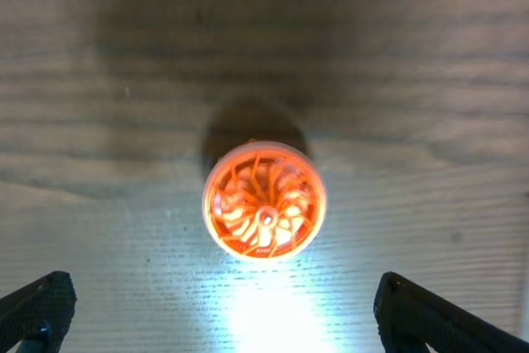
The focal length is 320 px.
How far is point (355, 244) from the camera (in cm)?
15.9
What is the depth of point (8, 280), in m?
0.172
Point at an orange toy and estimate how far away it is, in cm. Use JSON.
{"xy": [265, 202], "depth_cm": 12.9}
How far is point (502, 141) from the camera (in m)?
0.144
